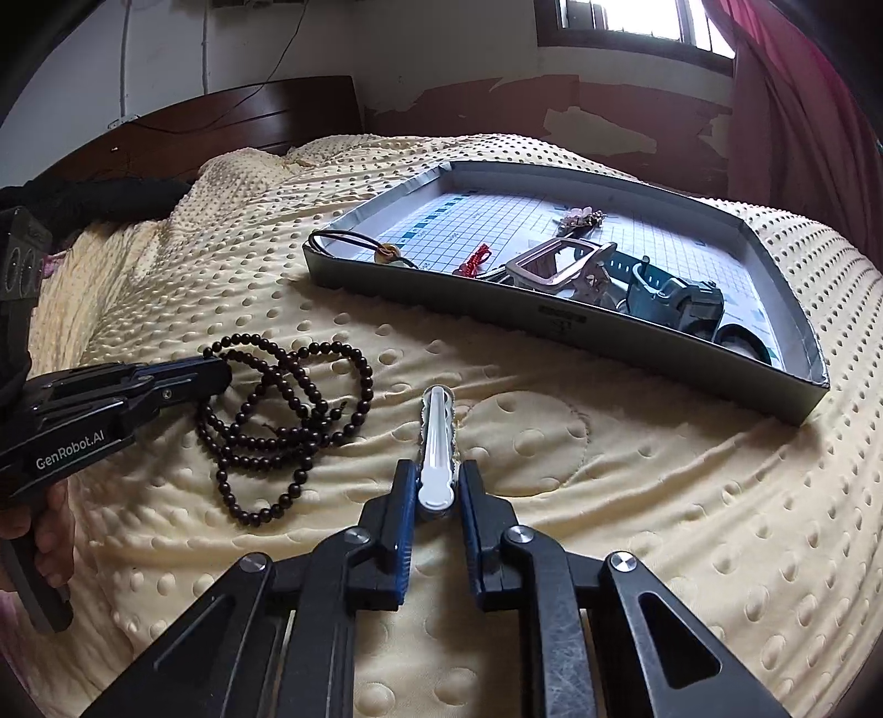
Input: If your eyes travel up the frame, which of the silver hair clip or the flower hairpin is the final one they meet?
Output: the flower hairpin
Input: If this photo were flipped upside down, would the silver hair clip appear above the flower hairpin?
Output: yes
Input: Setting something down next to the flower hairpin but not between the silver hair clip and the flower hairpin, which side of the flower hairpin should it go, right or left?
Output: right
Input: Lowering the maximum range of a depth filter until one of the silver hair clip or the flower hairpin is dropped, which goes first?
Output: the flower hairpin
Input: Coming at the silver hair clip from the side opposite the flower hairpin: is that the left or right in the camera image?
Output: left
